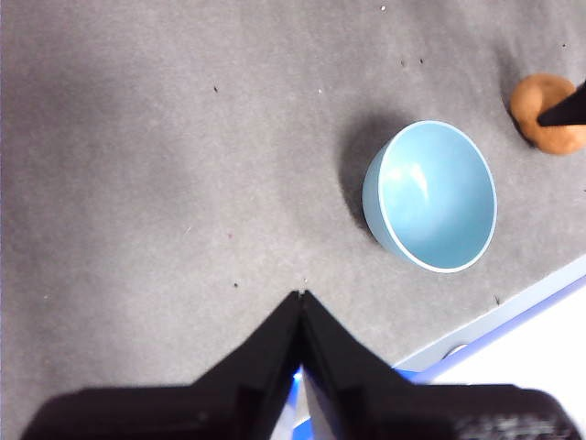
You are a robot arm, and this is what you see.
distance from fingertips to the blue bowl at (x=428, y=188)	29.5 centimetres
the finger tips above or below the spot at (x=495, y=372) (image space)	above
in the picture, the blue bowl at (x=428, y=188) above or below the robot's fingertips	above
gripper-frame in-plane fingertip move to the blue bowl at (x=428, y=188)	right 11.8 centimetres / down 3.6 centimetres
